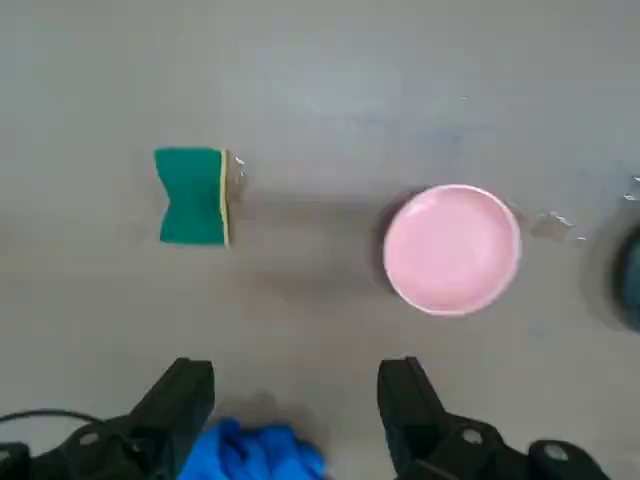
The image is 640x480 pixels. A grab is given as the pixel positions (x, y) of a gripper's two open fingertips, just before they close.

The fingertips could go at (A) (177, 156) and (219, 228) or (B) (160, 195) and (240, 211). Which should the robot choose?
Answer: B

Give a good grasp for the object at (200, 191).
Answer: [[158, 193], [238, 200]]

